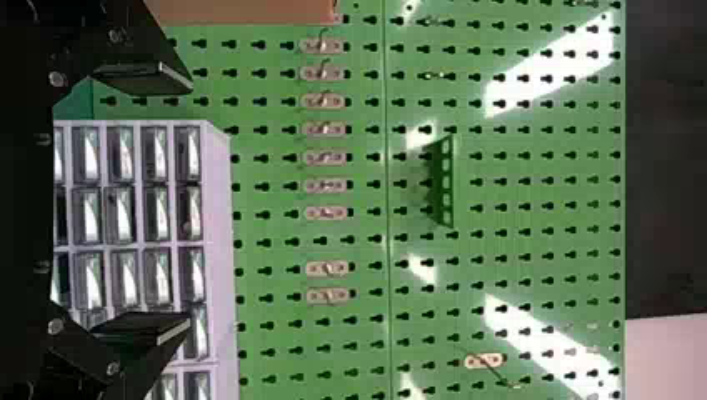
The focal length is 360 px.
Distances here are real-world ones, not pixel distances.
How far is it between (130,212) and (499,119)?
2.248 feet

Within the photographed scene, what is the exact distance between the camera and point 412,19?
0.715m

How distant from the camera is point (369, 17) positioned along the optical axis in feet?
2.319

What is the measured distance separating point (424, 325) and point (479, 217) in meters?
0.251

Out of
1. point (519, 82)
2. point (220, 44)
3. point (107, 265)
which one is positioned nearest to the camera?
point (107, 265)

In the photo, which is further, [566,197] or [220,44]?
[566,197]

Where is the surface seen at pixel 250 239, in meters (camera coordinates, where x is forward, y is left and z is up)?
(0.688, 0.199, -0.069)

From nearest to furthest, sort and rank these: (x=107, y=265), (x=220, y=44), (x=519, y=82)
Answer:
(x=107, y=265) < (x=220, y=44) < (x=519, y=82)

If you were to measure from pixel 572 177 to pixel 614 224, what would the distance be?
14.3 centimetres

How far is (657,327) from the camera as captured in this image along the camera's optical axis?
94.6 centimetres

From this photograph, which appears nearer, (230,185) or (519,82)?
(230,185)

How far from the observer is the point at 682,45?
1.610 metres

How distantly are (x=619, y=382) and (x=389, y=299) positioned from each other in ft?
1.868

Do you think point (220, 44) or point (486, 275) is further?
point (486, 275)

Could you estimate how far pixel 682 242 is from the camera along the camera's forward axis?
1661mm

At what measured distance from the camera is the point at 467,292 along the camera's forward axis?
2.449ft

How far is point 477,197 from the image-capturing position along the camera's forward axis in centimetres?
74.3

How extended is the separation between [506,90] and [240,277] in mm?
653

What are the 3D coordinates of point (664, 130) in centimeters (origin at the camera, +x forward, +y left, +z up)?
(162.2, -141.0, 33.1)

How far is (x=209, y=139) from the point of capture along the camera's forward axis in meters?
0.543

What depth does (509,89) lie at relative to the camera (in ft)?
2.441

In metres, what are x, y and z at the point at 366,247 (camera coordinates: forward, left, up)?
(0.717, -0.021, -0.088)

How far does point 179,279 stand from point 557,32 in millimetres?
862
